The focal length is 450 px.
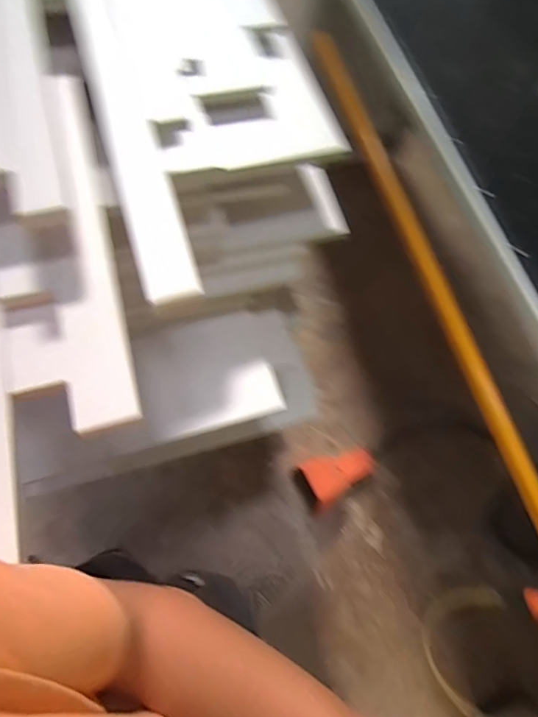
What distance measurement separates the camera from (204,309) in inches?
30.29

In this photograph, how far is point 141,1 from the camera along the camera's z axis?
54.4 centimetres

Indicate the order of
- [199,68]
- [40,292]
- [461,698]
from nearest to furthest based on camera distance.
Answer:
[40,292] < [199,68] < [461,698]

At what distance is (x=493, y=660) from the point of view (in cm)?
120.0

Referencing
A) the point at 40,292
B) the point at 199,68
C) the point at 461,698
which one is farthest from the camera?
the point at 461,698

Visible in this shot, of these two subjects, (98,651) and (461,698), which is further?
(461,698)

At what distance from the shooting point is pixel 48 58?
1.528ft

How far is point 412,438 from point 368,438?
0.501 ft

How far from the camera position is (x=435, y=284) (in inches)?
33.43

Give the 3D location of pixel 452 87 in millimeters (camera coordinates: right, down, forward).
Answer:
(389, -572, 929)

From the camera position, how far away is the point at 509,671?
1.169 metres

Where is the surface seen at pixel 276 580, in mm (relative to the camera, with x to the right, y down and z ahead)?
(22, 656, 1351)

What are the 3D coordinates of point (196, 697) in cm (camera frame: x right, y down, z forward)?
(-5.3, 24.6, 33.4)

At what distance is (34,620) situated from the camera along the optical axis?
243 millimetres

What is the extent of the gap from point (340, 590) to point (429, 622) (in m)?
0.512

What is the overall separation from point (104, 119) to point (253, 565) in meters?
1.341

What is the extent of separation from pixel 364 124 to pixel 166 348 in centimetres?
76.0

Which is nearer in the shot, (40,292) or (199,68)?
(40,292)

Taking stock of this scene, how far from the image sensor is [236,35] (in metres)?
0.743

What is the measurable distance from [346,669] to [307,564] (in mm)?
283

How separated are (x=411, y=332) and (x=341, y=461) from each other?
476 millimetres

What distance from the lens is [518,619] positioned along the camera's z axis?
46.09 inches
